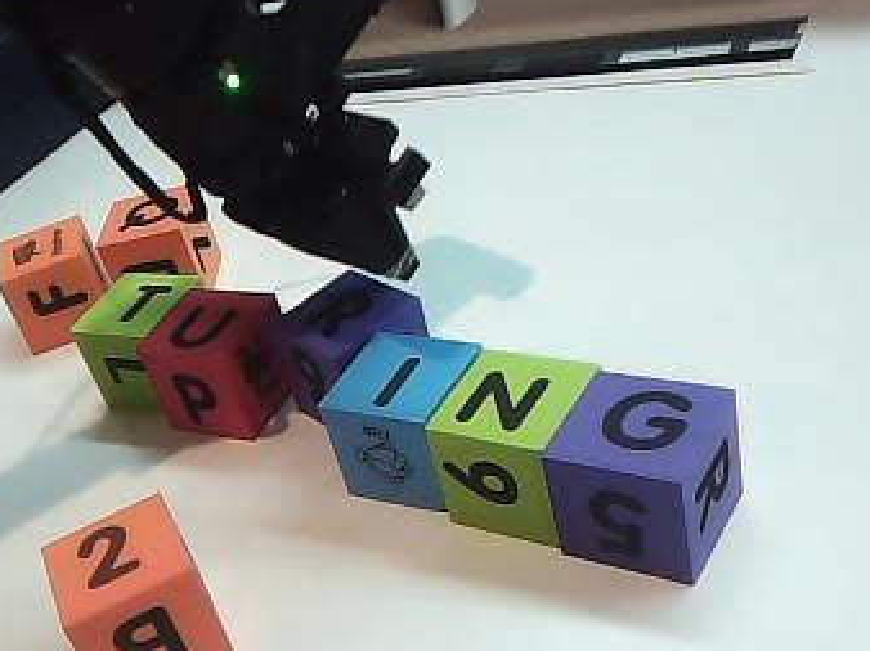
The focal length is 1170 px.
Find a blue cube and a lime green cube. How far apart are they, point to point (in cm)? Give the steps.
Blue cube: pixel (397, 382), depth: about 46.2 cm
Lime green cube: pixel (495, 425), depth: about 42.5 cm
Gap in the image plane: about 3.7 cm
Depth gap = 46.2 - 42.5 = 3.7 cm
Total distance = sqrt(gap in the image plane^2 + depth gap^2) = sqrt(3.7^2 + 3.7^2) = 5.2 cm
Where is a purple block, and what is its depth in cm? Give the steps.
Pixel: (644, 472)
Edge pixels: (626, 567), (658, 379)
Size in the image = sqrt((658 - 626)^2 + (567 - 379)^2) = 191 px
Actual size: about 6.7 cm
Depth = focal length * actual size / size in the image = 1170 * 6.7 / 191 = 41.0 cm
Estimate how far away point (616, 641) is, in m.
0.398
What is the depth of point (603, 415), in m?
0.412
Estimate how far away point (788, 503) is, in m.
0.424
